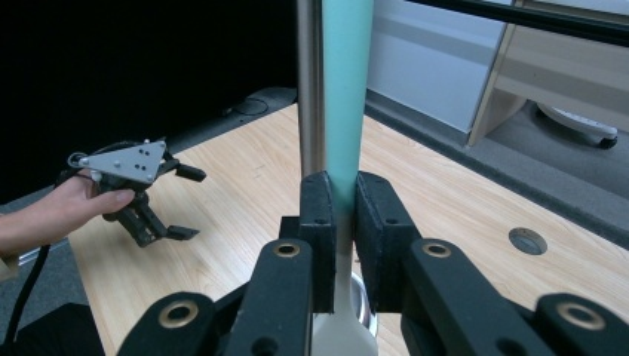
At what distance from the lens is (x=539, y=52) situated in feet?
4.113

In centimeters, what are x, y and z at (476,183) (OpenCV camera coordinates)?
(28.5, 1.0, 56.2)

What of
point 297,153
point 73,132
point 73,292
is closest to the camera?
point 297,153

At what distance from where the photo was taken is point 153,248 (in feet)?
1.541

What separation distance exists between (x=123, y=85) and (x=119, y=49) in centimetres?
14.7

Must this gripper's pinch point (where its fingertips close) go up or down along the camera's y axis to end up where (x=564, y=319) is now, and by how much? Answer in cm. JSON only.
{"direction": "down", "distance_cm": 1.7}

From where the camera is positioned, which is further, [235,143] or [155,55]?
[155,55]

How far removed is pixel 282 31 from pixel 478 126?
1158mm

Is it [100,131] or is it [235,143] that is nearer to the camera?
[235,143]

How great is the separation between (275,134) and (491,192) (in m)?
0.425

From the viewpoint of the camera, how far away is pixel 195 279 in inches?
16.99

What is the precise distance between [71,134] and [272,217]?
4.159ft

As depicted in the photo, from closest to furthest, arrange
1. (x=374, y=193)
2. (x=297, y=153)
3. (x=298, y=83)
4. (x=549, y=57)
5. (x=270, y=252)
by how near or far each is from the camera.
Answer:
(x=270, y=252)
(x=374, y=193)
(x=298, y=83)
(x=297, y=153)
(x=549, y=57)

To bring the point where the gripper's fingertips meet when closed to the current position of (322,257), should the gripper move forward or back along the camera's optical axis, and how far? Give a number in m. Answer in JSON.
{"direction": "back", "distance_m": 0.036}

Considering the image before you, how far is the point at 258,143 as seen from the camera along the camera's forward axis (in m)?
0.661

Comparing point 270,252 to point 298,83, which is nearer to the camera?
point 270,252

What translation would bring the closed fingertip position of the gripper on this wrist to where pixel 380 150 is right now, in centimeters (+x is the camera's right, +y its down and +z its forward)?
(12.3, -6.0, 52.9)

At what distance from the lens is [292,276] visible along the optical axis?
0.201ft

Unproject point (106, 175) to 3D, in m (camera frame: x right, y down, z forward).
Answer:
(-0.238, -0.002, 0.367)

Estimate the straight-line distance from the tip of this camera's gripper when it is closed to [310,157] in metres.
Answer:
0.116

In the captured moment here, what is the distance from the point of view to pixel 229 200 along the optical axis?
0.541m

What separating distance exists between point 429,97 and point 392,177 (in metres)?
1.280

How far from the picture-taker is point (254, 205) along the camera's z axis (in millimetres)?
532

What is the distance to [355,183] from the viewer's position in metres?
0.097

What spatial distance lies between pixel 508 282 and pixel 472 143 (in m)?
1.386

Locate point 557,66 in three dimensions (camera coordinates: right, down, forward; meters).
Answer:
(0.935, -0.430, 1.230)

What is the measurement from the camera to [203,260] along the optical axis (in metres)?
0.454
